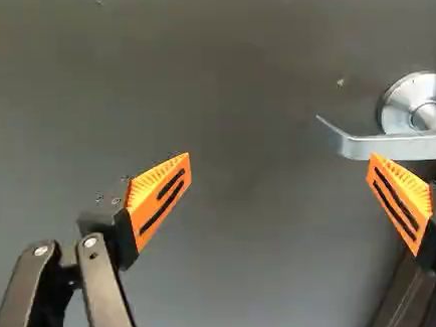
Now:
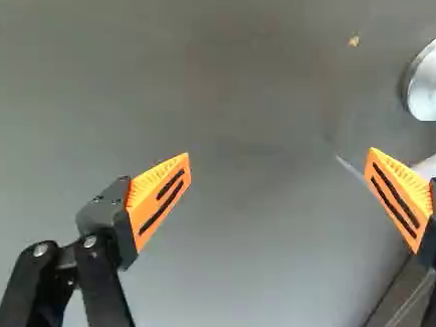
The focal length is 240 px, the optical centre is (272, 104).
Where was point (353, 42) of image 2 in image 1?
[339, 83]
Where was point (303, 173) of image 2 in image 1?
[302, 176]
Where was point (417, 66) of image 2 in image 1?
[386, 98]
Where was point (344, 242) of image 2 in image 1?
[334, 241]
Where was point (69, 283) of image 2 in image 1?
on the gripper
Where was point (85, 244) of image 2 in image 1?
on the gripper
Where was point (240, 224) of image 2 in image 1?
[249, 218]
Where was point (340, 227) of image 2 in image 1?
[331, 226]
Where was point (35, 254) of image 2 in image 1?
on the gripper
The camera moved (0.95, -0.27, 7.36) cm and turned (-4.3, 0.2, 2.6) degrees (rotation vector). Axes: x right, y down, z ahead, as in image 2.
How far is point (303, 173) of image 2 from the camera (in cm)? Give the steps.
Match in image 1: (302, 176)
Lens distortion: small
With the camera's turn undone = (302, 176) rotated by (4.3, -0.2, -2.6) degrees = (303, 155)
Disparity in y = 155 - 173 = -18 px
Pixels from centre = 155 - 104 = 51 px
Depth = (focal length · move down - pixels from centre · move ahead) / disparity = (240 · (-0.27) - 51 · 7.36) / (-18) = (-64.8 - 375.36) / (-18) = -440.16 / (-18) = 24.5 cm
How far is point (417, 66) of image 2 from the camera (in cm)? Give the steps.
Match in image 1: (386, 98)
Lens distortion: small
With the camera's turn undone = (386, 98) rotated by (4.3, -0.2, -2.6) degrees = (385, 75)
Disparity in x = 385 - 417 = -32 px
Pixels from centre = 385 - 272 = 113 px
Depth = (focal length · move right - pixels from centre · move ahead) / disparity = (240 · 0.95 - 113 · 7.36) / (-32) = (228 - 831.68) / (-32) = -603.68 / (-32) = 18.9 cm
